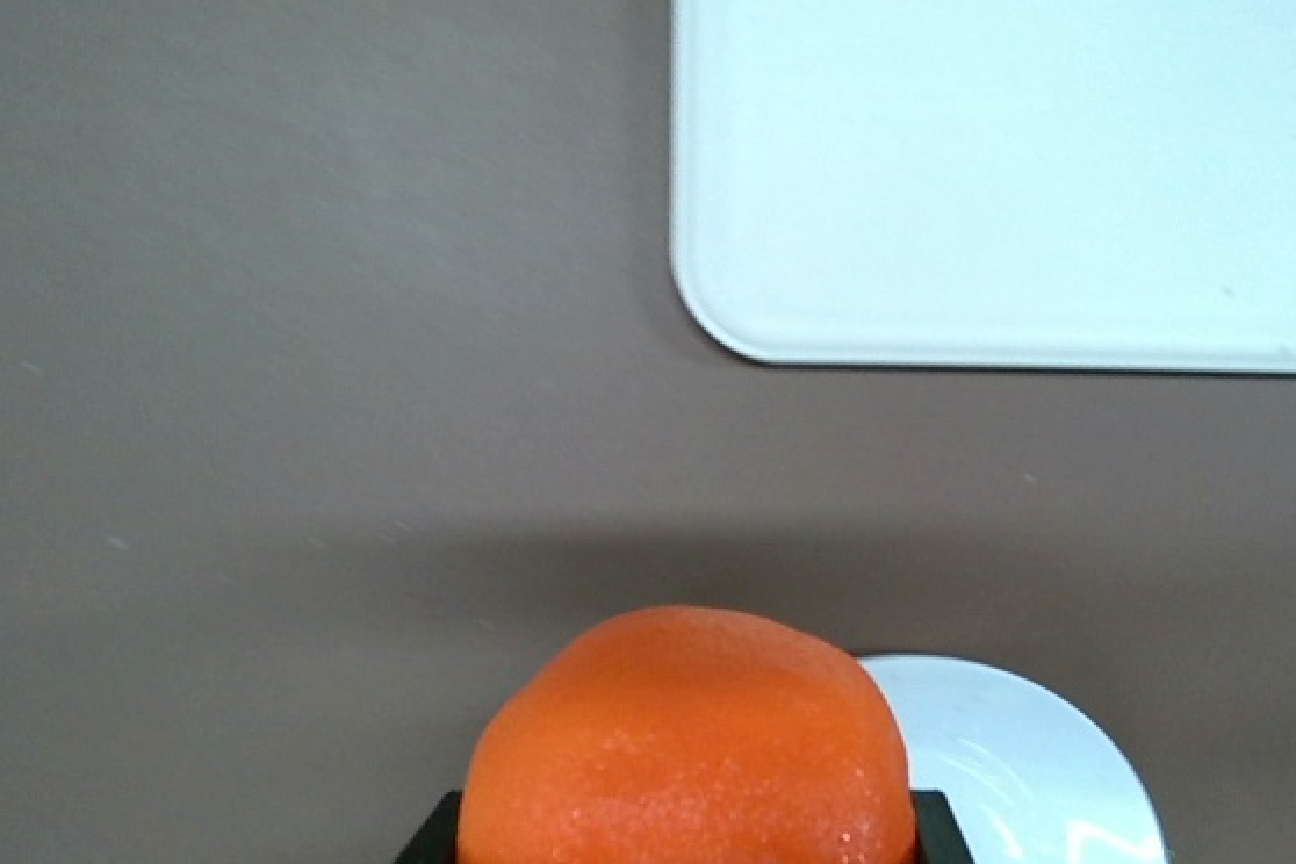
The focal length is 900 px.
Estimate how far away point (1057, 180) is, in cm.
31.4
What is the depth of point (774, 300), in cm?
29.8
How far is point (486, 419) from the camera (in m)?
0.288
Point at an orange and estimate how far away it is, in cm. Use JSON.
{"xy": [684, 858], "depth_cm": 12.8}
